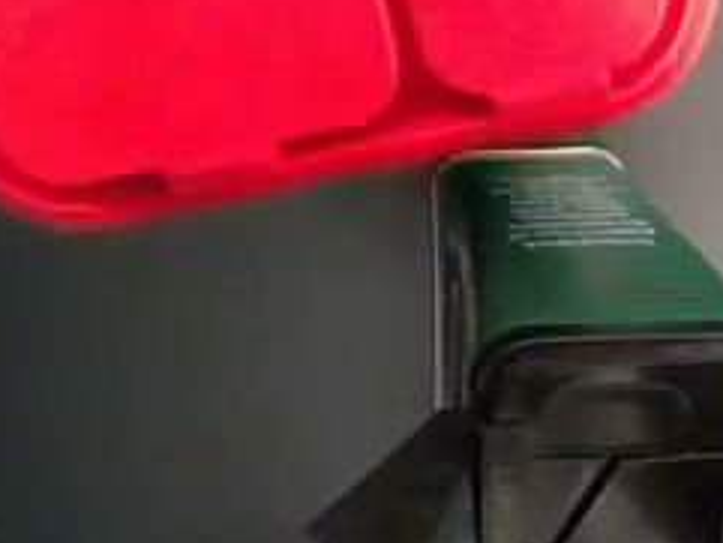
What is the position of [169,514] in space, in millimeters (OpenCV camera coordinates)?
(-35, 46, 191)

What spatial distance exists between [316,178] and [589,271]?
1.20 inches

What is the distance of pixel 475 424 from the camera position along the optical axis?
0.086m

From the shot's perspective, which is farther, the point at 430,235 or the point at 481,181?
the point at 430,235

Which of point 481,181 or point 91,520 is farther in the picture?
point 91,520

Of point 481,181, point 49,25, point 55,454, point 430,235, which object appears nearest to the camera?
point 49,25

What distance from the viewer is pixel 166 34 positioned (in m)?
0.078

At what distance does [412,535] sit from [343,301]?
0.323 ft

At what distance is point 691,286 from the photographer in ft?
0.297

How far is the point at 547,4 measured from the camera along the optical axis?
0.246 ft

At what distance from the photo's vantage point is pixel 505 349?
3.29 inches

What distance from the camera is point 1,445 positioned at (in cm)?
18.8

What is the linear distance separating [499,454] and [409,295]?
0.086 metres

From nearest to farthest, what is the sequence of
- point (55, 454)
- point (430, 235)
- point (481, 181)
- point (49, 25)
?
1. point (49, 25)
2. point (481, 181)
3. point (430, 235)
4. point (55, 454)

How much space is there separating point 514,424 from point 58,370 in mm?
118

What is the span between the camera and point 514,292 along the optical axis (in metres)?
0.093

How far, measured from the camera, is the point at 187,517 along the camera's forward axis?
0.191 meters

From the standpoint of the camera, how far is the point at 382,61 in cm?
7.8

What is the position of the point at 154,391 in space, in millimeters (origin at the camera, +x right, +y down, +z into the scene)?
(-36, 22, 182)

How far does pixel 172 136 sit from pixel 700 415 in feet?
0.167

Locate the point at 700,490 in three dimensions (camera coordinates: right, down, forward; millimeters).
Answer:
(31, 20, 85)
